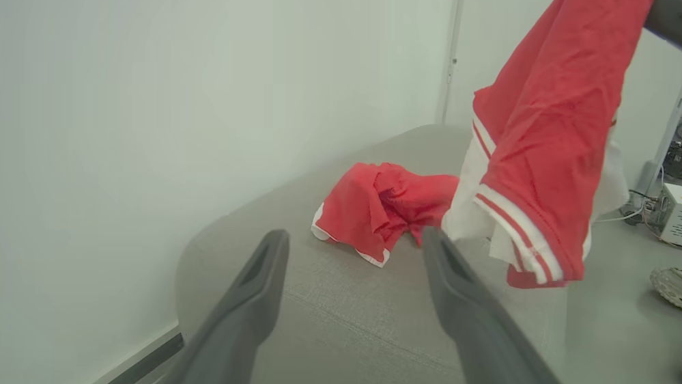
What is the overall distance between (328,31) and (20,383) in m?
0.958

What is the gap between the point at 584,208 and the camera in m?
0.196

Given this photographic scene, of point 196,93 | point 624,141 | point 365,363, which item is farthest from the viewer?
point 624,141

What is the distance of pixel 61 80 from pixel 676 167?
2.330m

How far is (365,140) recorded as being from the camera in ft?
4.130

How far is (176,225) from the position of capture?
0.698 meters

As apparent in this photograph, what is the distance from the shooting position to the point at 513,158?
0.214 m

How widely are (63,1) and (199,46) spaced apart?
0.680 ft

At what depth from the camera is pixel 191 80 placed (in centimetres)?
64.0

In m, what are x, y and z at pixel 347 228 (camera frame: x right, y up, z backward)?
(0.010, -0.049, -0.445)

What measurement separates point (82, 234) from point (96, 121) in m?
0.183

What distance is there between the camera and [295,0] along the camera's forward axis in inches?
30.60

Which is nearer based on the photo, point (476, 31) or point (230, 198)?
point (230, 198)

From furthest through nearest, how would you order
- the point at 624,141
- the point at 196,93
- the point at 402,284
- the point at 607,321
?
the point at 624,141, the point at 607,321, the point at 196,93, the point at 402,284

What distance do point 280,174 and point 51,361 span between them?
598 mm

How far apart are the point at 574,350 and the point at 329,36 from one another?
982 millimetres

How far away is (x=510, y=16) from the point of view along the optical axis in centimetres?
137.2

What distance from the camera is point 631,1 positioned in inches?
8.07

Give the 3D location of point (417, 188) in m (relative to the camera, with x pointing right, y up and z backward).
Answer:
(0.107, 0.004, -0.460)

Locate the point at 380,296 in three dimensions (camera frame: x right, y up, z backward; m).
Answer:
(0.049, -0.127, -0.399)

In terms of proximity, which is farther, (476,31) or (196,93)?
(476,31)

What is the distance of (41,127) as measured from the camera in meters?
0.474

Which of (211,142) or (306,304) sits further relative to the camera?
(211,142)
